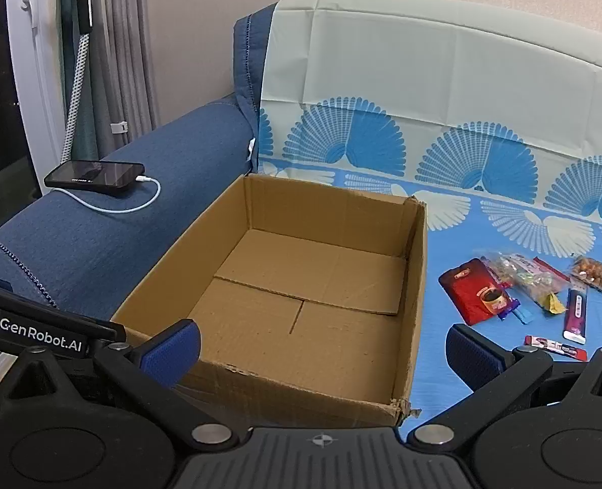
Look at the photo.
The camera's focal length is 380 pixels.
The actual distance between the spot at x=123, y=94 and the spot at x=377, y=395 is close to one hundred four centimetres.
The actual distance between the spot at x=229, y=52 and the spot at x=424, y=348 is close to ninety-three centimetres.
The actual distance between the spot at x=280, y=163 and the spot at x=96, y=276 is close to fifty-two centimetres.
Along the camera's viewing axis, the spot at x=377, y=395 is thirty-eight centimetres out.
